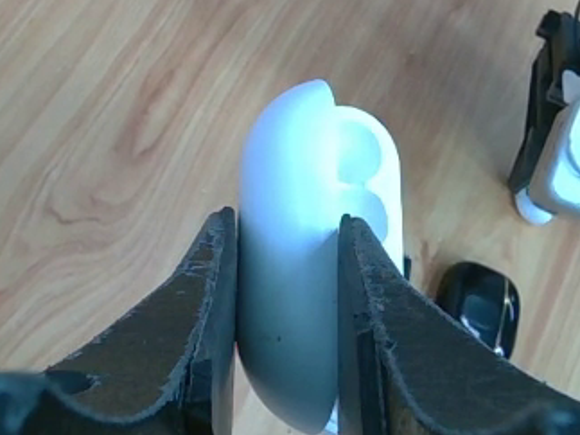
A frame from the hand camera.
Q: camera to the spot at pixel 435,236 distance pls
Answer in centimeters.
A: 41.2 centimeters
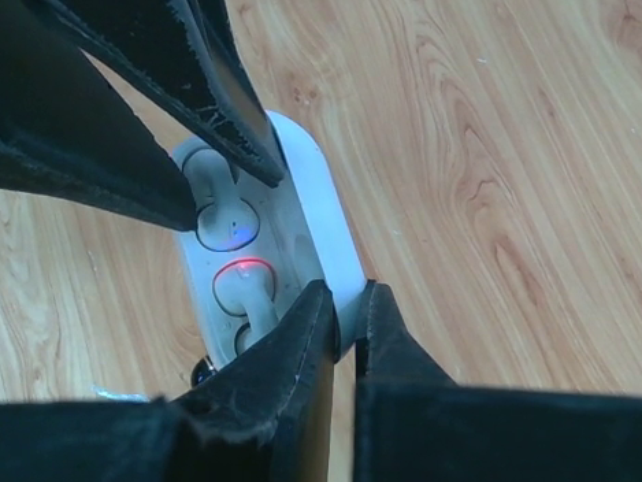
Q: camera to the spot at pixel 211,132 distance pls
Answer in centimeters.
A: 11.3 centimeters
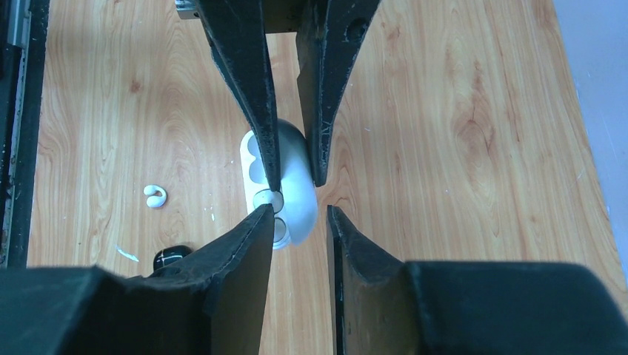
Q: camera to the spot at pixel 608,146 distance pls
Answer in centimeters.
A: 39.4 centimeters
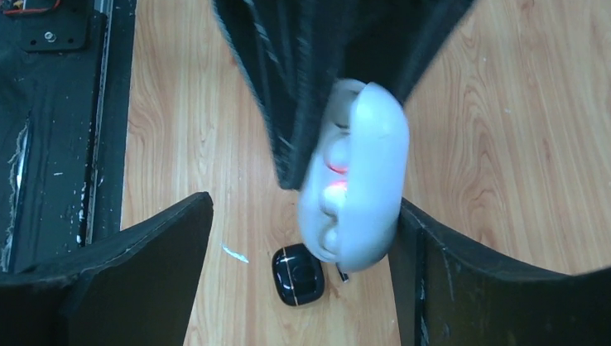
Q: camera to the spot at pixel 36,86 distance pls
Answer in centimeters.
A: 37.8 centimeters
